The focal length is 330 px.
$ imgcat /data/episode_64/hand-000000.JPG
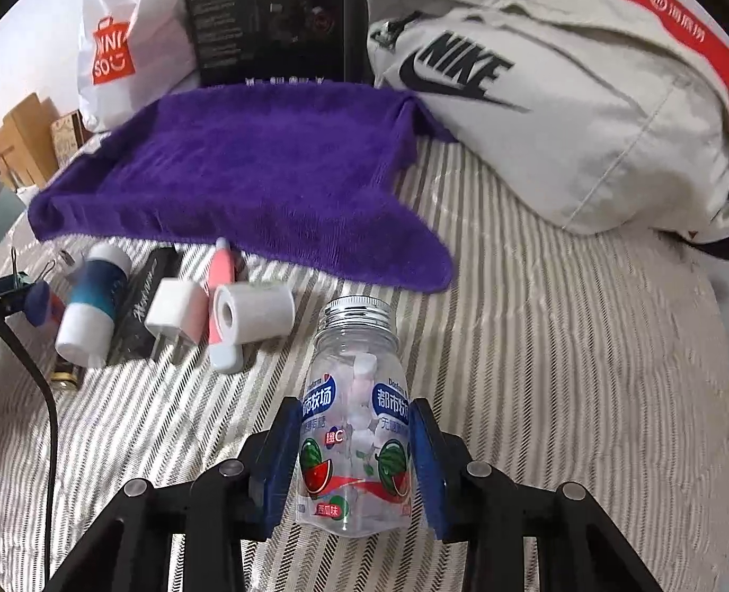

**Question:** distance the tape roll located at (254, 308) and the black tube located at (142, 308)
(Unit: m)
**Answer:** In the real scene, the tape roll located at (254, 308) and the black tube located at (142, 308) are separated by 0.08 m, point to point.

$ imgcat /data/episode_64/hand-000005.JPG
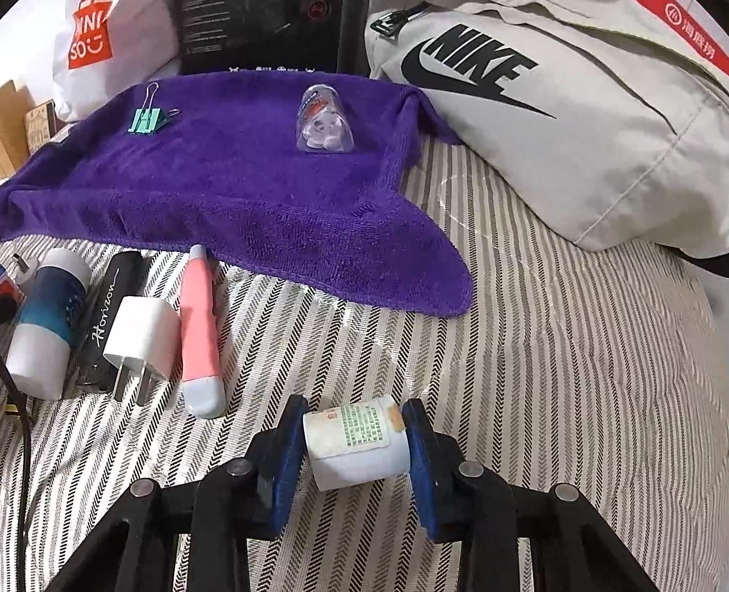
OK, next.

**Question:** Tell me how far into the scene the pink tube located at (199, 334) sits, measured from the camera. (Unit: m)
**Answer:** Looking through the camera, the pink tube located at (199, 334) is about 0.12 m away.

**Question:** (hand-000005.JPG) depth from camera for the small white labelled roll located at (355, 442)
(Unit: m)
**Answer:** The camera's distance to the small white labelled roll located at (355, 442) comes out to 0.09 m.

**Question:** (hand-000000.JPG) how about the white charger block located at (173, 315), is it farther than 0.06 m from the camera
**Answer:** Yes.

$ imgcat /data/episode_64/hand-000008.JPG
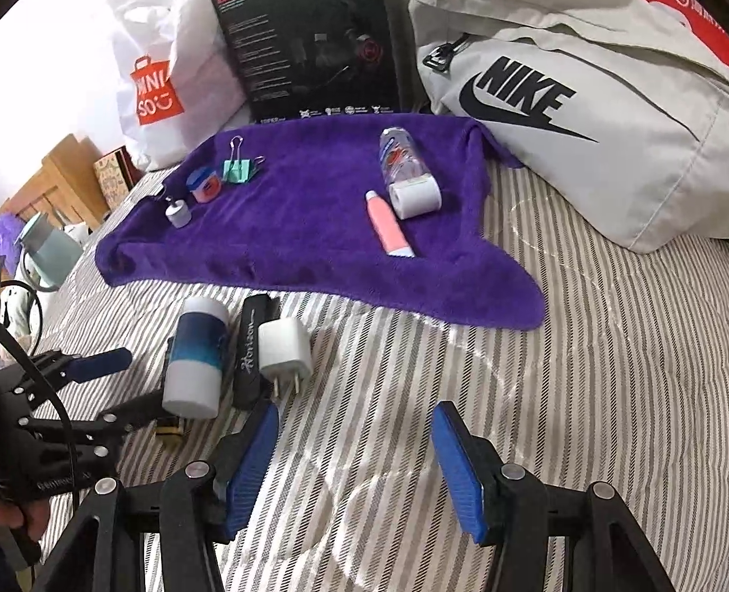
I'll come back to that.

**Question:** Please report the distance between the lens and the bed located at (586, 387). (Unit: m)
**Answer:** From the viewpoint of this photo, the bed located at (586, 387) is 0.15 m away.

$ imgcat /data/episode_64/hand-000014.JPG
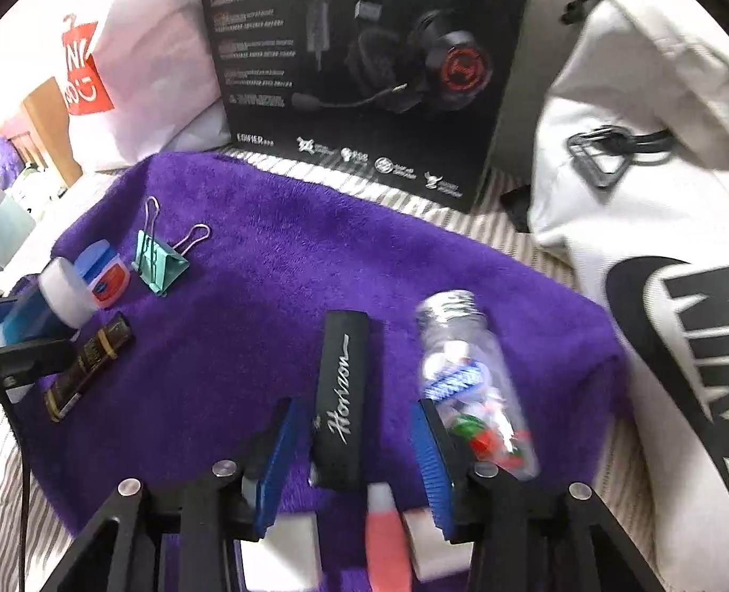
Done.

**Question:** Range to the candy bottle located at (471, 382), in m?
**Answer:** From the viewpoint of this photo, the candy bottle located at (471, 382) is 0.11 m away.

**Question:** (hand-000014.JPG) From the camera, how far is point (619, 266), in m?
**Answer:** The estimated depth of point (619, 266) from the camera is 0.11 m.

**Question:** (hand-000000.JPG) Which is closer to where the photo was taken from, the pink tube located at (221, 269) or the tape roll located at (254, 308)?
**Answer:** Of the two, the pink tube located at (221, 269) and the tape roll located at (254, 308), the one nearest the camera is the tape roll.

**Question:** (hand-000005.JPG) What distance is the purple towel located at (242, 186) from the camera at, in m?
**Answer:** The depth of the purple towel located at (242, 186) is 0.19 m.

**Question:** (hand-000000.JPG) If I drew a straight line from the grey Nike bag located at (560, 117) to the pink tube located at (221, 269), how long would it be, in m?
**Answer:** A straight line from the grey Nike bag located at (560, 117) to the pink tube located at (221, 269) would be 0.23 m long.

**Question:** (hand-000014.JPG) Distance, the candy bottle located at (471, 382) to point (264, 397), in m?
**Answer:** Going straight from the candy bottle located at (471, 382) to point (264, 397) covers 0.09 m.

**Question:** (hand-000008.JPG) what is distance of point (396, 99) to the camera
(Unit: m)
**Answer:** From the lens, point (396, 99) is about 0.34 m away.

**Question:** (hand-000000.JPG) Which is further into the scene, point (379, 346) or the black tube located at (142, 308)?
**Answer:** Of point (379, 346) and the black tube located at (142, 308), the more remote from the camera is the black tube located at (142, 308).

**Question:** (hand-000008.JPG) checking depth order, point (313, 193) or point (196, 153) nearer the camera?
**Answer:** Looking at point (313, 193) and point (196, 153), what sits nearer the lens is point (313, 193).

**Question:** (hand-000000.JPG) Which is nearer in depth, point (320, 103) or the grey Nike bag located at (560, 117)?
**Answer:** The nearer to the camera, of point (320, 103) and the grey Nike bag located at (560, 117), is the grey Nike bag located at (560, 117).

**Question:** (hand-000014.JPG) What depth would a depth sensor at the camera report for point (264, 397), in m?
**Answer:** The range from the camera to point (264, 397) is 0.14 m.

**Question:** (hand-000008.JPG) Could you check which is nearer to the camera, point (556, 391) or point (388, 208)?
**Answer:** Between point (556, 391) and point (388, 208), the lens is nearest to point (556, 391).

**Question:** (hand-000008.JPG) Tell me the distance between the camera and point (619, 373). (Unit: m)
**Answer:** The depth of point (619, 373) is 0.15 m.

